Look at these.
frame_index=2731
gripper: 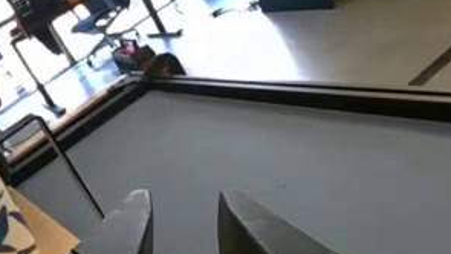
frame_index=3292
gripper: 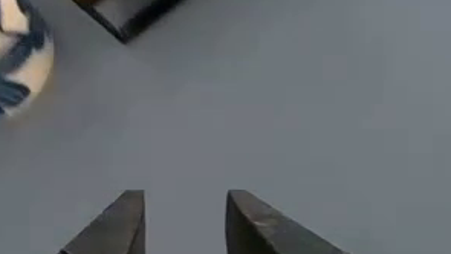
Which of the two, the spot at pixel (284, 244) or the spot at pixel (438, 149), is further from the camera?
the spot at pixel (438, 149)

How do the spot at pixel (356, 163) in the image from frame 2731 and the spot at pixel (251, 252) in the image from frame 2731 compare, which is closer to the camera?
the spot at pixel (251, 252) in the image from frame 2731

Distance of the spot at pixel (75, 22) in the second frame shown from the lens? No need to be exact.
~27 cm

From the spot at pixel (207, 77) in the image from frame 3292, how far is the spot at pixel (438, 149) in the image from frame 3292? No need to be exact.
~10 cm

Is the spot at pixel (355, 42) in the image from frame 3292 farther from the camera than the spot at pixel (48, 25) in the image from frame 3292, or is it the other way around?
the spot at pixel (48, 25) in the image from frame 3292

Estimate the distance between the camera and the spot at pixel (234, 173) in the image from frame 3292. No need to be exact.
~21 cm

